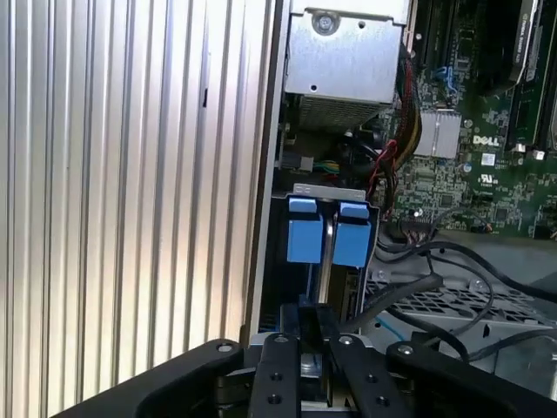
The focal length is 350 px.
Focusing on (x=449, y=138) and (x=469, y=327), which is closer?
(x=469, y=327)

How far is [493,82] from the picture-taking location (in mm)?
290

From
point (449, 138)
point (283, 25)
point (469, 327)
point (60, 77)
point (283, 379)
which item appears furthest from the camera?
point (60, 77)

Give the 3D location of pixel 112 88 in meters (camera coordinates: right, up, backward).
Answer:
(-0.169, 0.128, -0.351)

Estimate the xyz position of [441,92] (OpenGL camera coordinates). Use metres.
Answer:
(0.160, 0.118, -0.333)

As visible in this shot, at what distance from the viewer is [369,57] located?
0.191m

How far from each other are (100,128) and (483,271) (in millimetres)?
428

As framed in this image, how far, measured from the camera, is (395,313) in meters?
0.268

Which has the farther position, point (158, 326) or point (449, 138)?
point (158, 326)

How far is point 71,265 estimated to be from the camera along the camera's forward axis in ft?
1.199

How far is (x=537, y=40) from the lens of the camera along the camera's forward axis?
314mm

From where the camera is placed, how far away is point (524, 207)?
1.145 feet

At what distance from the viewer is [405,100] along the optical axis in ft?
0.881

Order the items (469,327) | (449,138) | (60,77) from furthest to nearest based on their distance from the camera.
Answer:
1. (60,77)
2. (449,138)
3. (469,327)

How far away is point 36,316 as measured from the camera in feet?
1.219

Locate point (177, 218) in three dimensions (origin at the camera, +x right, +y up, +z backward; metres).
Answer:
(-0.106, -0.005, -0.366)

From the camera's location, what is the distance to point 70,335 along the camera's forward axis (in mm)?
373

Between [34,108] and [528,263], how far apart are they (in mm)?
545

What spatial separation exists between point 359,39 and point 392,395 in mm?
179

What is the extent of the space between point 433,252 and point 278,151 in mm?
235

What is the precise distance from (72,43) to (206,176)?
0.623 ft

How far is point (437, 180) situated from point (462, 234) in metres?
0.067

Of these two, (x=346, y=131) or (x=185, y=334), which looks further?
(x=185, y=334)
